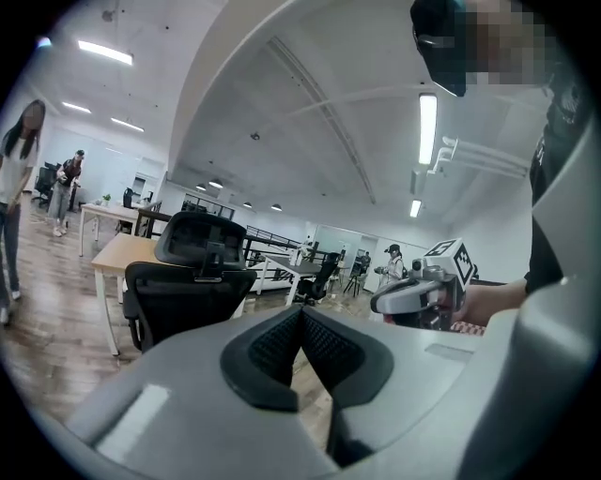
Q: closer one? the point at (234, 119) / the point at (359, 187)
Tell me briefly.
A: It's the point at (234, 119).
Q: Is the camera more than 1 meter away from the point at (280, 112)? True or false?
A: True.
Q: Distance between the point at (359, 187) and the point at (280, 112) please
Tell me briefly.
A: Roughly 3.18 meters in a straight line.
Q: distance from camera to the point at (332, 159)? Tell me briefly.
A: Maybe 3.23 meters.
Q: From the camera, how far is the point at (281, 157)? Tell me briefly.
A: About 3.66 meters.
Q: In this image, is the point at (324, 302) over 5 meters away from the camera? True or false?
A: False.
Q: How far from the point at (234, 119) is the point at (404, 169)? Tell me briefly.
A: 3.93 meters
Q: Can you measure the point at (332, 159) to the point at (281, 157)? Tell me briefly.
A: roughly 1.45 meters
